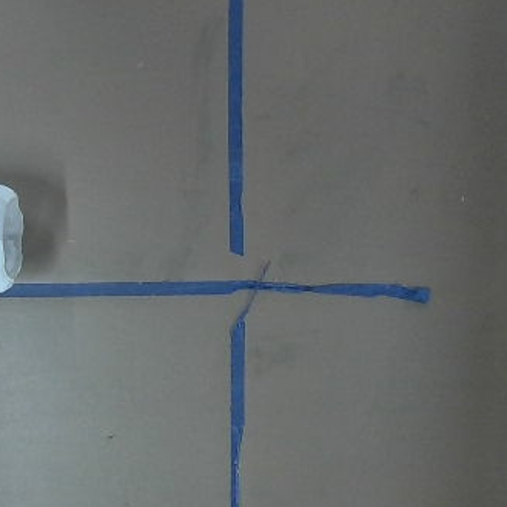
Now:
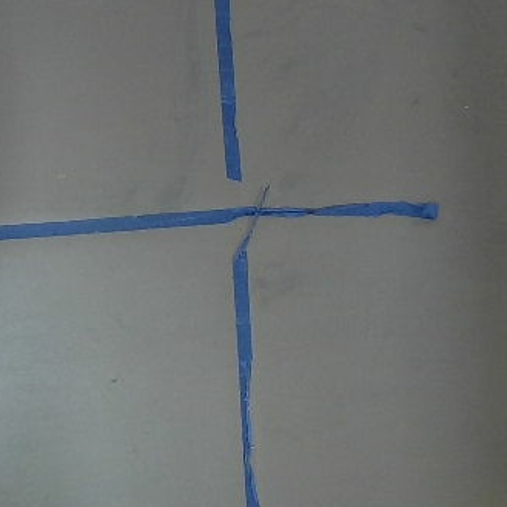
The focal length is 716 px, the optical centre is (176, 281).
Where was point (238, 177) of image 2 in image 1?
[240, 252]
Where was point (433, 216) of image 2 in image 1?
[424, 300]
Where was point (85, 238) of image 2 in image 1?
[91, 300]
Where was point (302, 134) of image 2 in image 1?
[304, 215]
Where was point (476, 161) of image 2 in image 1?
[469, 250]
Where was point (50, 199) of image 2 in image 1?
[59, 262]
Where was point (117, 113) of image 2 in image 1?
[129, 184]
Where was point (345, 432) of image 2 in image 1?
[329, 499]
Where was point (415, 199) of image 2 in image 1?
[408, 283]
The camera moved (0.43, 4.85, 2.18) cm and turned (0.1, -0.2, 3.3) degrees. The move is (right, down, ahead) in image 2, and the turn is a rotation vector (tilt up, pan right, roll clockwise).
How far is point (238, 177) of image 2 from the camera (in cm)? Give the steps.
Same point in image 1: (240, 252)
Lens distortion: small
Corrected for the turn = (240, 252) rotated by (-0.1, 0.2, -3.3) degrees = (241, 250)
Parallax in y = 250 - 177 = 73 px
Pixels from centre = 250 - 281 = -31 px
Depth = (focal length * move down - pixels from centre * move ahead) / parallax = (716 * 4.85 - (-31) * 2.18) / 73 = (3472.6 - (-67.58)) / 73 = 3540.18 / 73 = 48.5 cm
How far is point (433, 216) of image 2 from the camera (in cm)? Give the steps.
Same point in image 1: (424, 300)
Lens distortion: small
Corrected for the turn = (424, 300) rotated by (-0.1, 0.2, -3.3) degrees = (428, 287)
Parallax in y = 287 - 216 = 71 px
Pixels from centre = 287 - 281 = 6 px
Depth = (focal length * move down - pixels from centre * move ahead) / parallax = (716 * 4.85 - 6 * 2.18) / 71 = (3472.6 - 13.08) / 71 = 3459.52 / 71 = 48.7 cm
